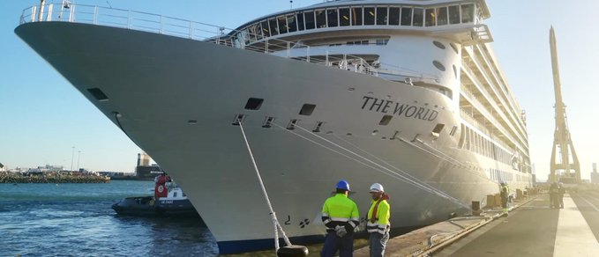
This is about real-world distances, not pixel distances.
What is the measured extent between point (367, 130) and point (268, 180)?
129 inches

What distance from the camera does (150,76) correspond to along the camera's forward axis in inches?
349

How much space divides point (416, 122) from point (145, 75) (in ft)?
27.3

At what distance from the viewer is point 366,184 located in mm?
11938

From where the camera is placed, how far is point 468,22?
1523 cm

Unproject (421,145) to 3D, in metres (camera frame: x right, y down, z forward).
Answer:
(4.13, 0.58, 13.10)

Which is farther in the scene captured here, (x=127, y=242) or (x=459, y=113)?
(x=127, y=242)

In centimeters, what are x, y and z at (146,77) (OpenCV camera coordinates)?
(-353, -119, 888)

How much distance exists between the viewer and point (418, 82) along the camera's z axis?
13.8m

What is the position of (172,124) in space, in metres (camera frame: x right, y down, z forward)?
(-3.13, -0.10, 9.50)

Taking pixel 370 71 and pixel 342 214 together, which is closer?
pixel 342 214

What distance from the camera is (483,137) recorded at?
21688 millimetres

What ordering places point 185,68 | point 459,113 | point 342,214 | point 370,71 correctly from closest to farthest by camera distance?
point 342,214
point 185,68
point 370,71
point 459,113

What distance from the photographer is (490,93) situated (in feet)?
94.9

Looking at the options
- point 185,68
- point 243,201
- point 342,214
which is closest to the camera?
point 342,214

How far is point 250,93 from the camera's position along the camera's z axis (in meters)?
9.55

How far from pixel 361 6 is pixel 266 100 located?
698 centimetres

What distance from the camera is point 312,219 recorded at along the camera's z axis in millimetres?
11531

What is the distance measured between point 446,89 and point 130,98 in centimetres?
1114

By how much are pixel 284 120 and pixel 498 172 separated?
22018 millimetres

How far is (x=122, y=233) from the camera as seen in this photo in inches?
896

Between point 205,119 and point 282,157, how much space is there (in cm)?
233

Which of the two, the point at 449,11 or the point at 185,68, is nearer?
the point at 185,68
